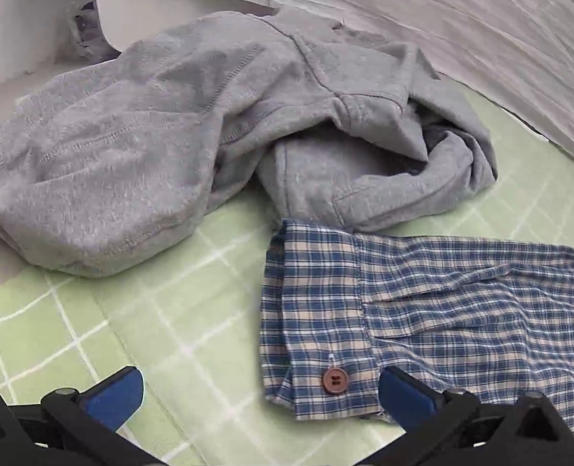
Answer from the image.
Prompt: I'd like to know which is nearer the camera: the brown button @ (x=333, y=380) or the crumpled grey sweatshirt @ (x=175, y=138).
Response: The brown button is closer to the camera.

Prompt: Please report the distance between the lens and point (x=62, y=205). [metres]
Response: 0.156 meters, roughly.

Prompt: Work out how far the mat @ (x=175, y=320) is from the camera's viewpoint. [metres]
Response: About 0.174 meters from the camera.

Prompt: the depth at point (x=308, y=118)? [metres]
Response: Close to 0.200 meters.

